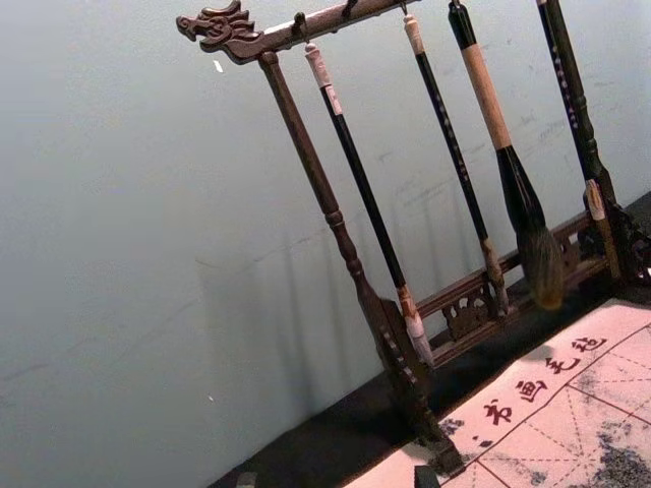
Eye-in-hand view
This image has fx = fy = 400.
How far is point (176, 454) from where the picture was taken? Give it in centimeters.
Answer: 37.9 centimeters
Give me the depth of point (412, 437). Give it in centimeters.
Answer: 27.6 centimeters
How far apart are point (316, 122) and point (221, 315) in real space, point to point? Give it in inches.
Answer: 8.0 inches
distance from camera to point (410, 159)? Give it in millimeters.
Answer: 414 millimeters
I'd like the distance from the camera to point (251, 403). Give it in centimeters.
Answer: 39.5 centimeters
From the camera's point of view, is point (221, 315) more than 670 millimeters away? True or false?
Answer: False
